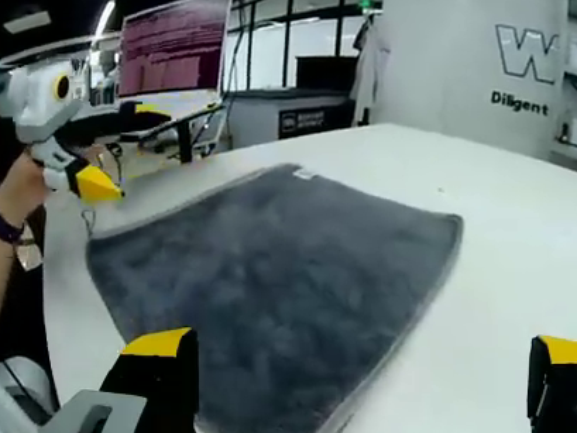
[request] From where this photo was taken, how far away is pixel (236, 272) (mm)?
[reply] That's 272 millimetres.
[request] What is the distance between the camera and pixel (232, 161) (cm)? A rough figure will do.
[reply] The camera is 65 centimetres from pixel (232, 161).
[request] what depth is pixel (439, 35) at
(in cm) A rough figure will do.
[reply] Depth: 201 centimetres.
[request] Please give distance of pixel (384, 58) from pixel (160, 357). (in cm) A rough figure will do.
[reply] About 287 centimetres apart.
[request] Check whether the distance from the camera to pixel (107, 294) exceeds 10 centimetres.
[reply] yes
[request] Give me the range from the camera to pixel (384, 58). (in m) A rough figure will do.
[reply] It's 2.36 metres away.
